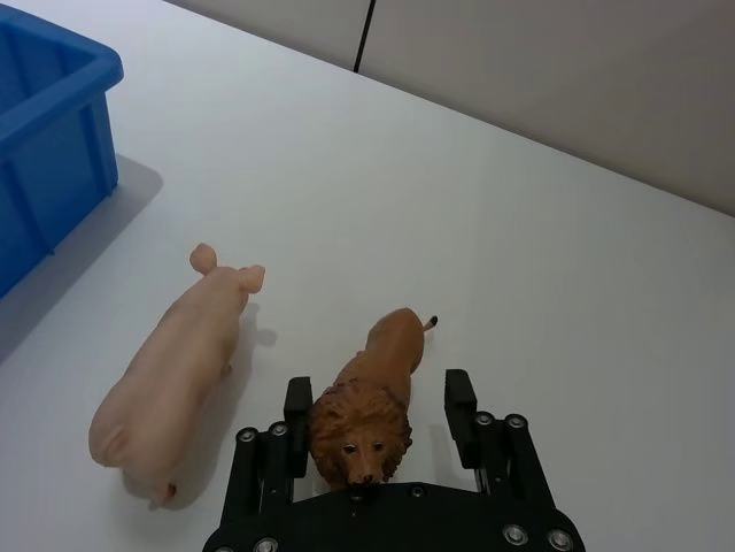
Going straight from the lion at (x=386, y=357) to the spot at pixel (x=702, y=185) covers 40.2 cm.
Going straight from the spot at pixel (x=22, y=294) to the spot at pixel (x=249, y=216) covers 11.3 cm.
Going straight from the spot at pixel (x=644, y=76) to the spot at pixel (x=312, y=119) covers 26.8 cm.
Going straight from the spot at pixel (x=120, y=278) to the spot at pixel (x=221, y=271) covers 7.1 cm.
Seen from the camera, the lion at (x=386, y=357) lies at a depth of 16.2 cm.
Ranking the spot at pixel (x=120, y=278) and the spot at pixel (x=644, y=76) by depth, the farther comes out as the spot at pixel (x=644, y=76).
